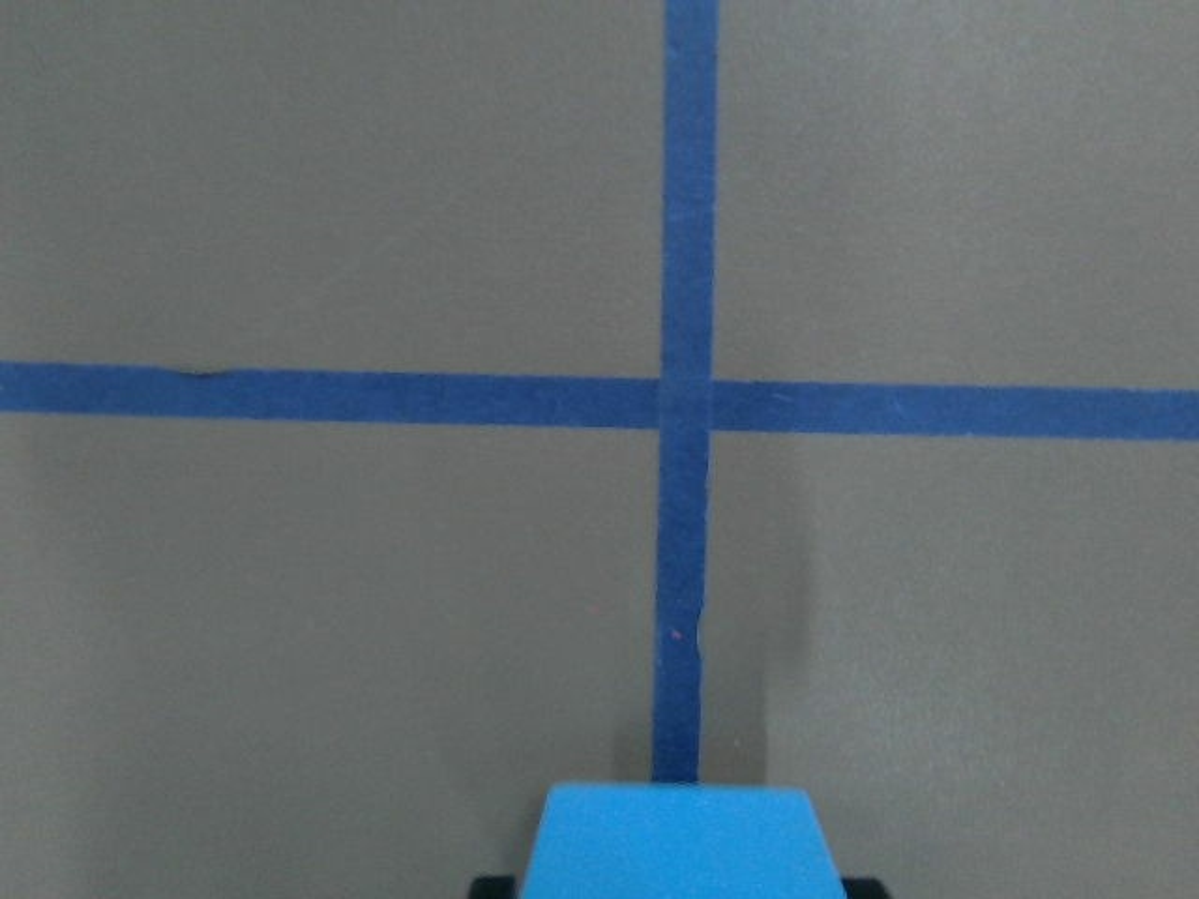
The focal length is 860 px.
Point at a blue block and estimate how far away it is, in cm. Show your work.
Pixel: (613, 841)
Edge pixels: (536, 841), (823, 841)
Size in pixels = 823 - 536 = 287 px
True size ≈ 4.7 cm
Distance = focal length * true size / size in pixels = 860 * 4.7 / 287 = 14.1 cm
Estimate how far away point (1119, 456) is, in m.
0.168
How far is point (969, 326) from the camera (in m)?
0.166
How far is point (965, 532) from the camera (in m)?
0.171
